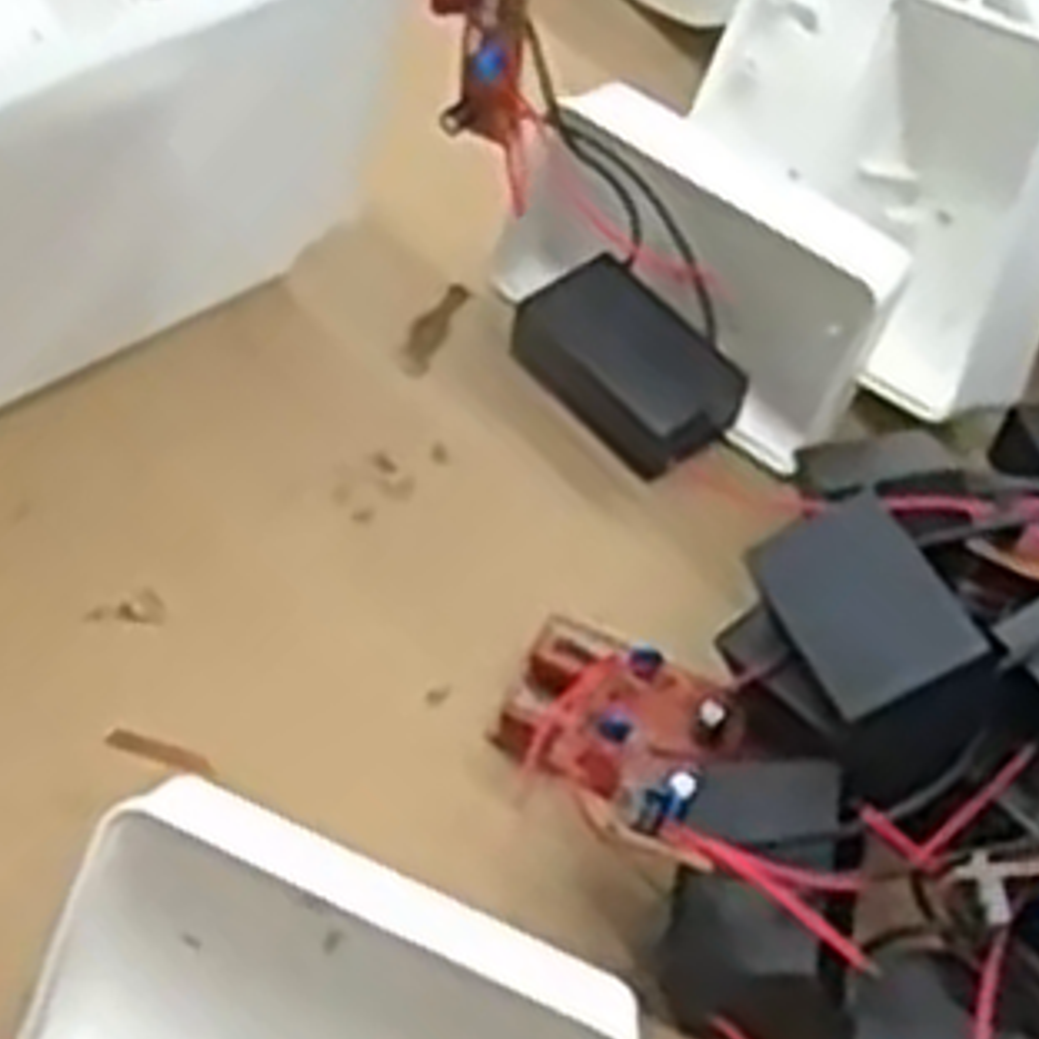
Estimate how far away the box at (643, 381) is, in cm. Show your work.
Edges: (544, 286), (715, 445)
Physical size ≈ 5.4 cm
Size in pixels = √((715 − 544)² + (445 − 286)²) = 233 px
Focal length ≈ 2220 px
Depth = focal length × physical size ÷ size in pixels = 2220 × 5.4 ÷ 233 = 51.5 cm
